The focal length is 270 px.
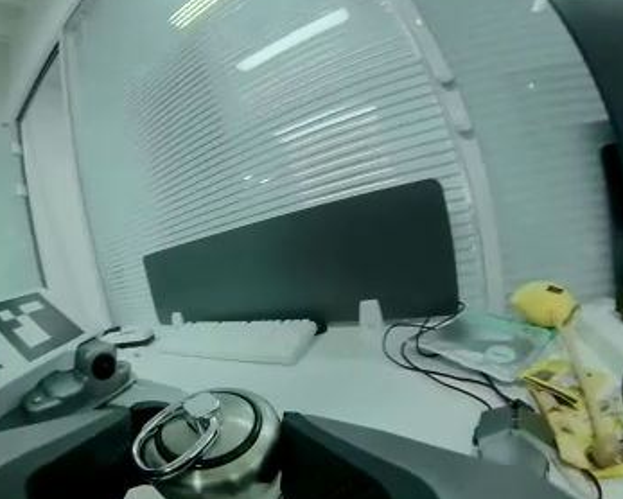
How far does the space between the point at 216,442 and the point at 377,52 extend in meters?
0.655

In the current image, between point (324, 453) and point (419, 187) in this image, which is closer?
point (324, 453)

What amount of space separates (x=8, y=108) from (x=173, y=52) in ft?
5.947

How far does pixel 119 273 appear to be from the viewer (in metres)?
0.816

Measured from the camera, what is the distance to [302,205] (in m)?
0.594

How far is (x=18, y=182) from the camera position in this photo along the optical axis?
1106 mm

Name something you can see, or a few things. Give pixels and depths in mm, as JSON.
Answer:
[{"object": "lid", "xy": [219, 442], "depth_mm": 66}]

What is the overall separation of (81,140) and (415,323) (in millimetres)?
1318

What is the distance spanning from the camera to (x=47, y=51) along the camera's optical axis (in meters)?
0.864

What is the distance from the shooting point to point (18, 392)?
0.220 feet

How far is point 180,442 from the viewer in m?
0.064

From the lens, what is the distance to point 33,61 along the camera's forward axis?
915 millimetres

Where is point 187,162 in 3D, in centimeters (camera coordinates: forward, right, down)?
(67.9, -32.4, -25.0)

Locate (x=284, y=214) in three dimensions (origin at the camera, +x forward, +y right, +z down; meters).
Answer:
(0.560, -0.053, -0.072)

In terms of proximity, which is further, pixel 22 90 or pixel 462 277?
pixel 22 90

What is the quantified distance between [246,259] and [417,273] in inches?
13.64

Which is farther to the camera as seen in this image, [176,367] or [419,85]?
[419,85]

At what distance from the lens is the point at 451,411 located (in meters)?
0.250
